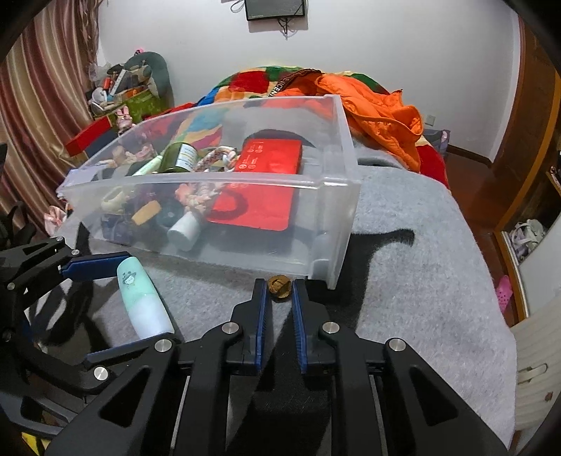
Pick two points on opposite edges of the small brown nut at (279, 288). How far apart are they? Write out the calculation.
Real span ≈ 1.6 cm
Opposite edges: (279, 275), (280, 301)
Span in the image = √((280 − 279)² + (301 − 275)²) = 26 px
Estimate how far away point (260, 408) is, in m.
0.08
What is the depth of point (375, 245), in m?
0.14
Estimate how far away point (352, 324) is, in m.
0.11
